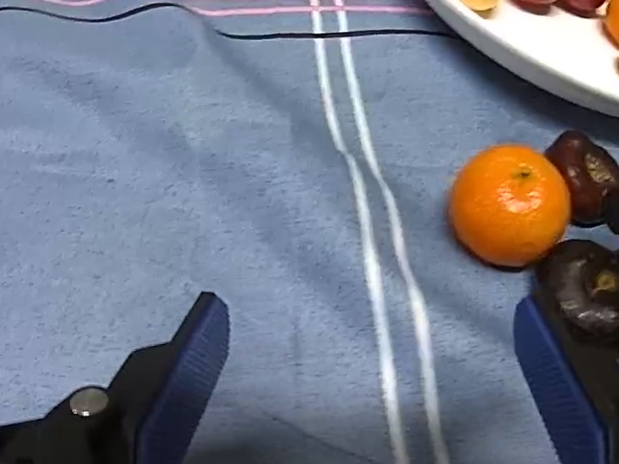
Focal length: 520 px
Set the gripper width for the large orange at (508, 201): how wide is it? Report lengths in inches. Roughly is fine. Somewhere near 2 in.
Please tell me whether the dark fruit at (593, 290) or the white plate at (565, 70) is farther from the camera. Farther: the white plate
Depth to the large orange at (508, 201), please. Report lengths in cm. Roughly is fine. It's roughly 18 cm from the lens.
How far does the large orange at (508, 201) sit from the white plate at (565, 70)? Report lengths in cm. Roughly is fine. ~8 cm
